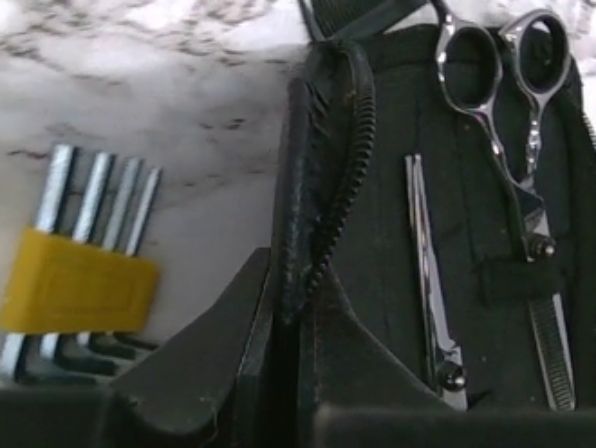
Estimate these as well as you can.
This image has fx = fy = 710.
**Seen from the camera, which is farther off, the spot at pixel 181,201 or the spot at pixel 403,434?
A: the spot at pixel 181,201 B: the spot at pixel 403,434**
A: the spot at pixel 181,201

**how far away is the spot at pixel 186,176 from the camera in this shot
A: 5.5 cm B: 17.8 cm C: 9.9 cm**
B: 17.8 cm

**How far is the spot at pixel 409,176 from me, looking through this camera?
A: 11.8 cm B: 20.5 cm**
B: 20.5 cm

**Work out how far the spot at pixel 409,176 is from the spot at pixel 239,250.
A: 10.1 cm B: 5.5 cm C: 3.0 cm**
B: 5.5 cm

**need distance the spot at pixel 181,201 to the spot at pixel 508,270
A: 22.9 cm B: 11.0 cm**
B: 11.0 cm

